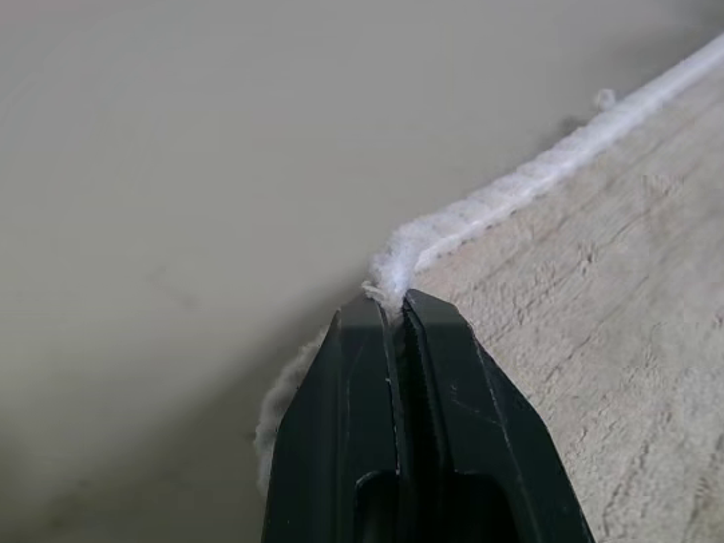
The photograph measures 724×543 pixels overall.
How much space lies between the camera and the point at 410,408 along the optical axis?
0.237ft

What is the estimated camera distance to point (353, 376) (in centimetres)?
7.0

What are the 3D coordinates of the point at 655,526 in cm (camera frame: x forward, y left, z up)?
(9.8, -5.4, -4.7)

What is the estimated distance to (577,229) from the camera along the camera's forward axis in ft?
0.472

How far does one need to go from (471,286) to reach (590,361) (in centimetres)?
3.0

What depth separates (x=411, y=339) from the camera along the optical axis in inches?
3.10

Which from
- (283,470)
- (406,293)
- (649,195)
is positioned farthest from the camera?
(649,195)

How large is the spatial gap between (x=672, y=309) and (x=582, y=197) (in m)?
0.041

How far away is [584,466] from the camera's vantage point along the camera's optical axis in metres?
0.101

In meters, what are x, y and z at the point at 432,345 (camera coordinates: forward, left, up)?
(0.074, -0.010, -0.010)

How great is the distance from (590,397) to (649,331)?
1.09 inches

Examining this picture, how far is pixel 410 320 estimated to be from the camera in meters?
0.082

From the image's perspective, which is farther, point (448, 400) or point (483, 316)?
point (483, 316)

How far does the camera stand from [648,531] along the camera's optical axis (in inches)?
3.84

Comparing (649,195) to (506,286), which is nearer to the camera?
(506,286)

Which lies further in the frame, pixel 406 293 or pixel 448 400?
pixel 406 293

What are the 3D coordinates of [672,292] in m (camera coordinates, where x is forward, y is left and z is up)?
(0.135, -0.079, -0.005)

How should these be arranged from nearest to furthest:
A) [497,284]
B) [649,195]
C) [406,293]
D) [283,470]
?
[283,470]
[406,293]
[497,284]
[649,195]

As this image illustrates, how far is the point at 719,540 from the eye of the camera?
100mm

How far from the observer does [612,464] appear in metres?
0.102

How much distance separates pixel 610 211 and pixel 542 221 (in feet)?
0.082

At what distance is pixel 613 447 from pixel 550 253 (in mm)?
50
